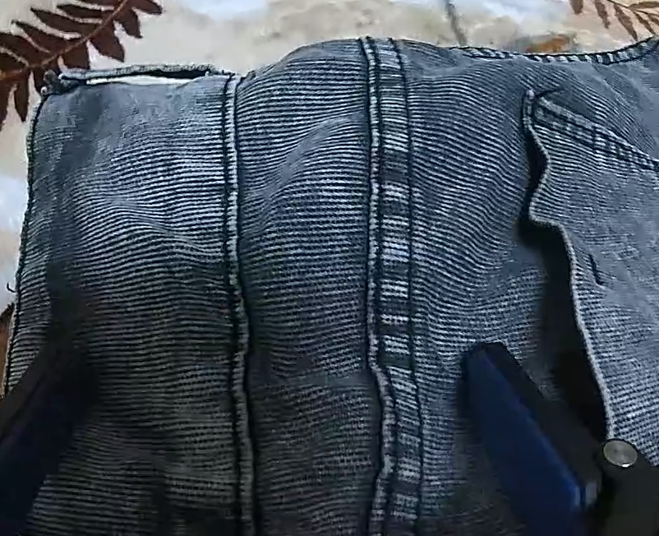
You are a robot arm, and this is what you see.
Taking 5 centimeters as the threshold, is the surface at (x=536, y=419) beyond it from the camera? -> yes
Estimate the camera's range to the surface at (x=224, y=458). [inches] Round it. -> roughly 3 inches
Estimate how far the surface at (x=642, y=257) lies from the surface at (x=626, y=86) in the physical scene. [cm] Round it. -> roughly 10 centimeters
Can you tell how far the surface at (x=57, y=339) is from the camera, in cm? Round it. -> roughly 11 centimeters
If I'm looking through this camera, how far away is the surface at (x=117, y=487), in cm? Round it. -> roughly 9 centimeters
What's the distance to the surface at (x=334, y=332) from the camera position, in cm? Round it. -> roughly 10 centimeters
